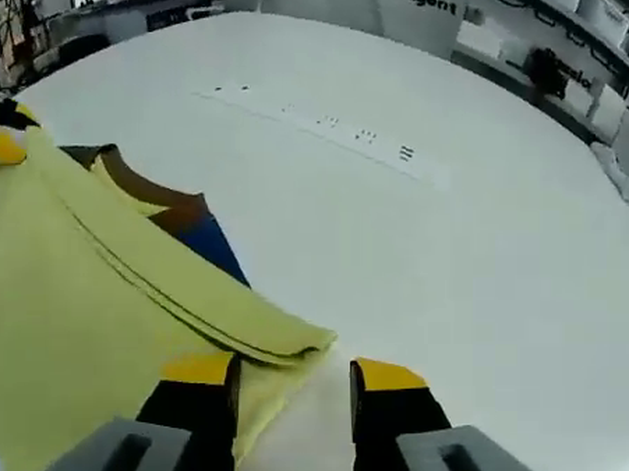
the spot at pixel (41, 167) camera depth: 0.183 m
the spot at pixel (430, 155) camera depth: 0.278 m
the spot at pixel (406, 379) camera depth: 0.087 m
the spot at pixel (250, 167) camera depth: 0.224 m
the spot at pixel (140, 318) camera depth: 0.126 m
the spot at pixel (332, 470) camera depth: 0.104 m
